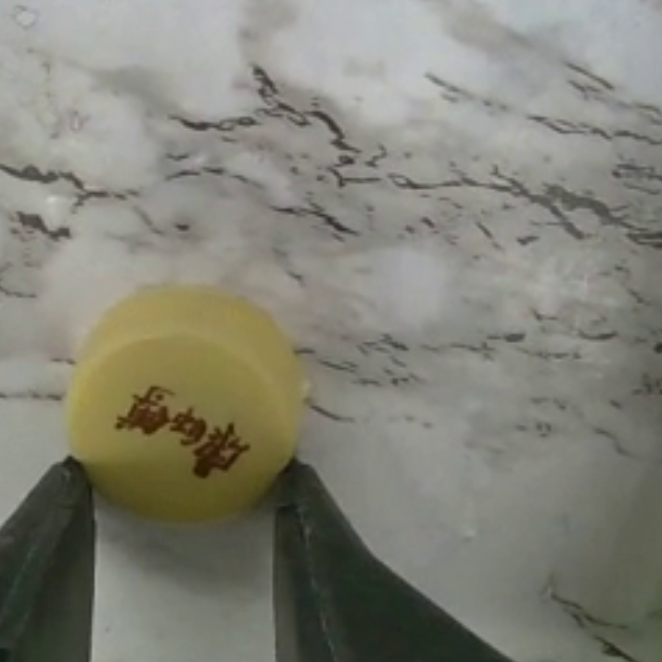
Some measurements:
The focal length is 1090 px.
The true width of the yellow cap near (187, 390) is 2.8 cm.
